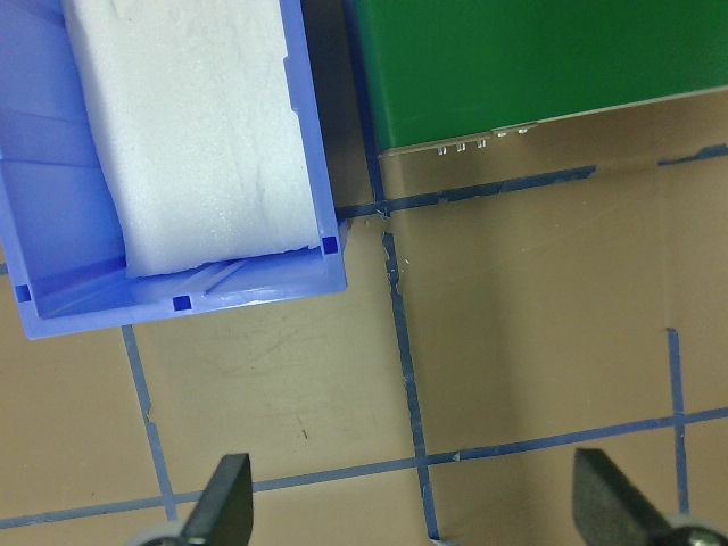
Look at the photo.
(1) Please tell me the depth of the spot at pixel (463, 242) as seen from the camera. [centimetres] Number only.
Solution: 46
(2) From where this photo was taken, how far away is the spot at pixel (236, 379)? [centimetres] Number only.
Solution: 48
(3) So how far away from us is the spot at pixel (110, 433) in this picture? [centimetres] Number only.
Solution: 49
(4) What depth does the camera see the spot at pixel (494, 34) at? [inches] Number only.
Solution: 14
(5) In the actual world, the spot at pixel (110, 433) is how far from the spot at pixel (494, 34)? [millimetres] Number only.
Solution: 468
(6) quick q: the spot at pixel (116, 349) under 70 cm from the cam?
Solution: yes
